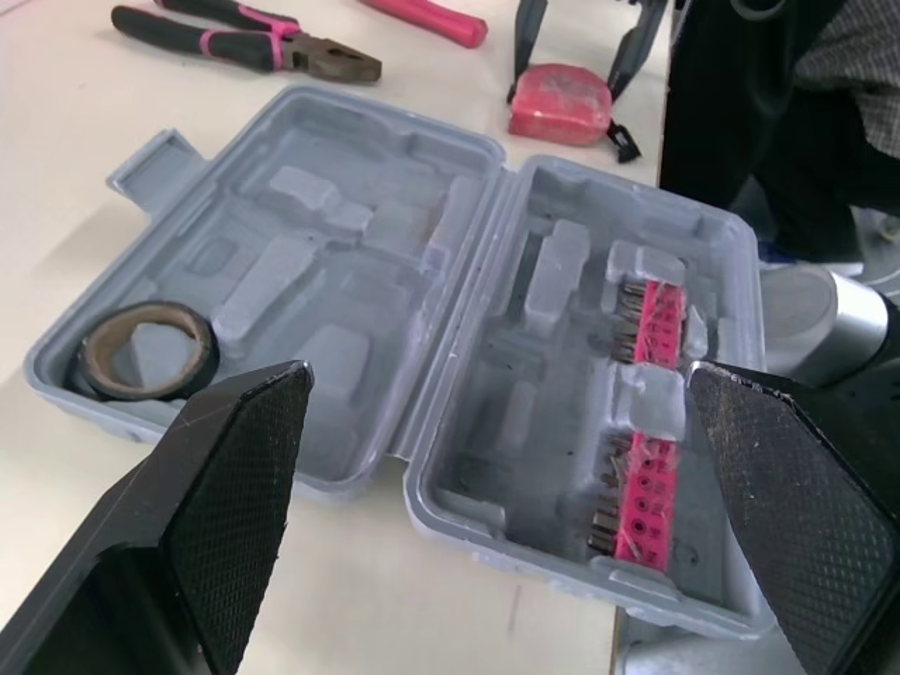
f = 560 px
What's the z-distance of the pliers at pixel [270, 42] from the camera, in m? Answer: From the viewpoint of this photo, the pliers at pixel [270, 42] is 0.315 m away.
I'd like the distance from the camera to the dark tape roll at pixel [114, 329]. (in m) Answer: The dark tape roll at pixel [114, 329] is at a depth of 0.195 m.
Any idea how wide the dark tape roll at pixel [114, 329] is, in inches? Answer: The real width of the dark tape roll at pixel [114, 329] is roughly 1.8 in.
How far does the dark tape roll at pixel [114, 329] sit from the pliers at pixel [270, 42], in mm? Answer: A string stretched from the pliers at pixel [270, 42] to the dark tape roll at pixel [114, 329] would measure 205 mm.
